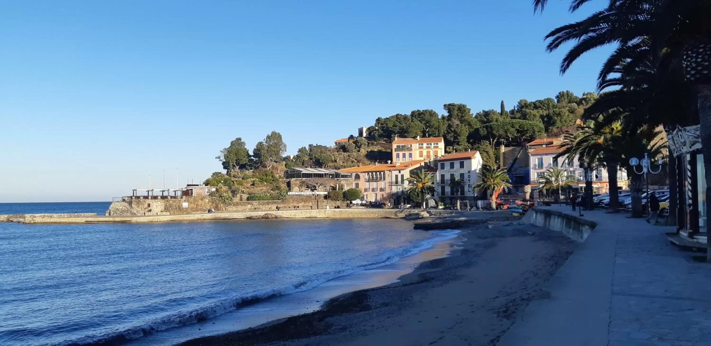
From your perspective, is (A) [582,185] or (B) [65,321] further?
(A) [582,185]

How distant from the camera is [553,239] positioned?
2856 cm

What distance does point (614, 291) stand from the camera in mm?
9109

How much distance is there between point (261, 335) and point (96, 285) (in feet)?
46.0

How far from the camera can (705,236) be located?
44.6 feet

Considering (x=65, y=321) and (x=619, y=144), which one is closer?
(x=65, y=321)

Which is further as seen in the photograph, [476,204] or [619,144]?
[476,204]

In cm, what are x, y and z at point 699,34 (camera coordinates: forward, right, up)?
(1194, 817, 329)

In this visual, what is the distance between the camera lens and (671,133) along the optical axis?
637 inches

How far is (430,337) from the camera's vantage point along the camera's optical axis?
9750 mm

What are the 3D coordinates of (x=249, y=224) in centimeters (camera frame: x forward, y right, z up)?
(7394, -1554, -755)

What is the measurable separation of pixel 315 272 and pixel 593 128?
1986cm

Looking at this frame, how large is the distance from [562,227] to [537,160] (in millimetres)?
41042

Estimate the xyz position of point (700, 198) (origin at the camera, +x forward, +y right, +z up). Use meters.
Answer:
(14.18, 9.74, -0.71)

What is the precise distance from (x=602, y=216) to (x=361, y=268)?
51.9 ft

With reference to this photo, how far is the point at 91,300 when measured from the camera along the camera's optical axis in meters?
18.5

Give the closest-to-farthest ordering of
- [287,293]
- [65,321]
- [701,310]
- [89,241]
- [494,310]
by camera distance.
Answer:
1. [701,310]
2. [494,310]
3. [65,321]
4. [287,293]
5. [89,241]

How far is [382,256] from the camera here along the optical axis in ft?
94.5

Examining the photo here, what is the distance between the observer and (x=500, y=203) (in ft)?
231

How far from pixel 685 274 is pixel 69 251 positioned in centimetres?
4056

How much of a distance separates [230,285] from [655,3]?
57.0 ft

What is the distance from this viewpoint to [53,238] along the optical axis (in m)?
53.6

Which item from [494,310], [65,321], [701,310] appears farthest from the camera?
[65,321]
